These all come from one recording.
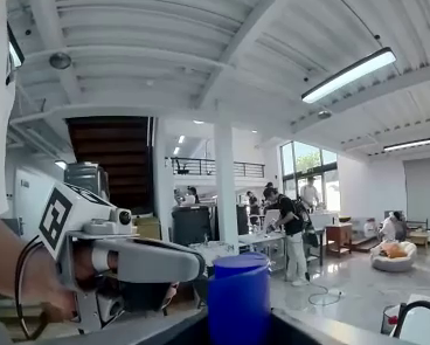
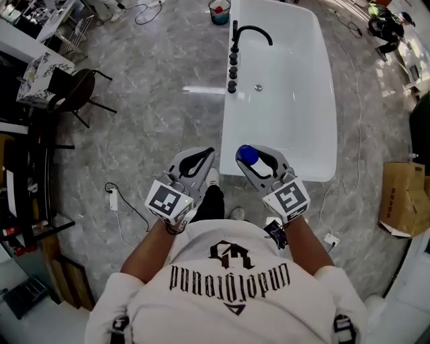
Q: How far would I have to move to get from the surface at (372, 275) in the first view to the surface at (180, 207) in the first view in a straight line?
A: 3.42 m
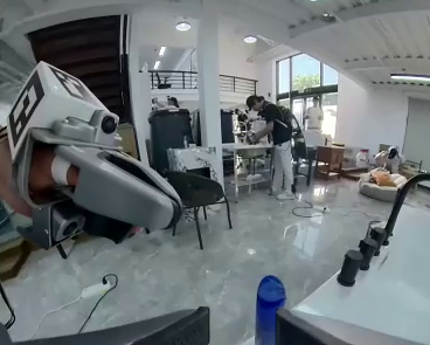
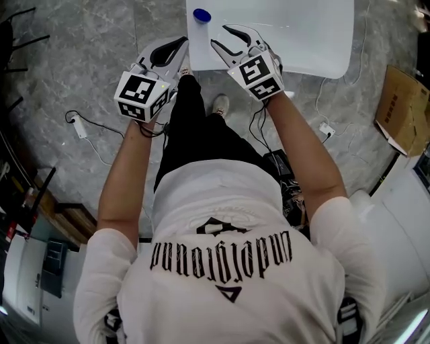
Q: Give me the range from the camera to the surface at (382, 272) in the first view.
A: 1.87 m
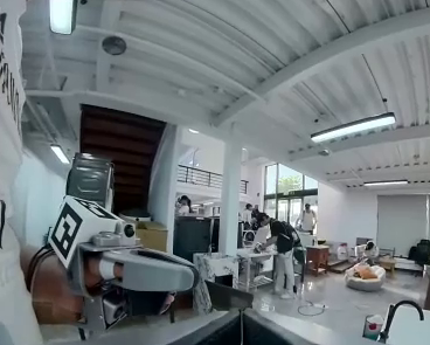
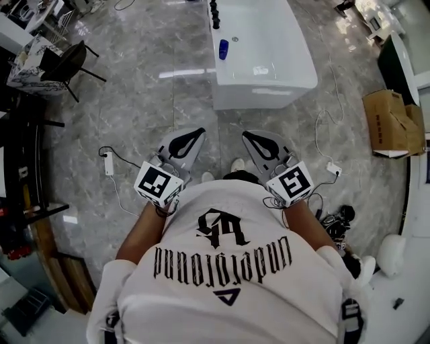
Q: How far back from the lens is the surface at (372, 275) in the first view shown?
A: 1.90 m
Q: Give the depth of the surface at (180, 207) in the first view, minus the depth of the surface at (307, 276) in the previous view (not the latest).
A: -0.85 m
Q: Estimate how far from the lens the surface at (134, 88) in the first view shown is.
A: 2.42 m
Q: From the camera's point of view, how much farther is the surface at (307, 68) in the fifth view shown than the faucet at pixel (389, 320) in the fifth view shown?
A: 1.05 m
